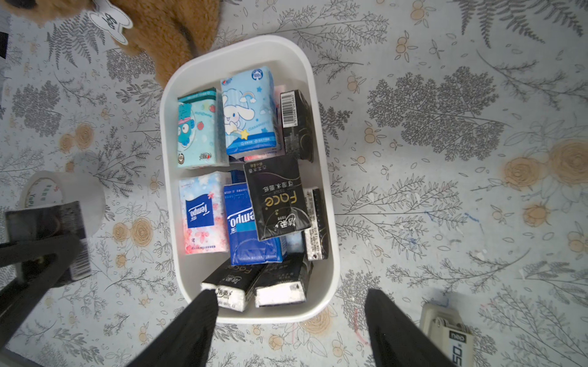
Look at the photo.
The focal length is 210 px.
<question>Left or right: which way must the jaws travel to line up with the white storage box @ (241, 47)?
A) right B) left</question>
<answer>B</answer>
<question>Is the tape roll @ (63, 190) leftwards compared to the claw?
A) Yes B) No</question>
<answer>A</answer>
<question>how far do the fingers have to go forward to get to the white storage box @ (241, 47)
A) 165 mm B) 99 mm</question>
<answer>A</answer>
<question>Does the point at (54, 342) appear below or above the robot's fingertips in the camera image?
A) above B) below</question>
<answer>B</answer>
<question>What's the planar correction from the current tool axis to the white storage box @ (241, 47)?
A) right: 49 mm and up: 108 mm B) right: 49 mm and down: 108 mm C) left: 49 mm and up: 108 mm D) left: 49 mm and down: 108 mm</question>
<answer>C</answer>
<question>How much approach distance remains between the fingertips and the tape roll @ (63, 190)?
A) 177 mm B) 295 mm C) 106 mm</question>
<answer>A</answer>
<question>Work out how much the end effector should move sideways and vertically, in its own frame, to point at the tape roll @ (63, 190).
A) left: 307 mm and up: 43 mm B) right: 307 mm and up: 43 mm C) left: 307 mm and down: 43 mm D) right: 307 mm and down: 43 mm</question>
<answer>C</answer>
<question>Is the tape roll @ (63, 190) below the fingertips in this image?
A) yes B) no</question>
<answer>B</answer>
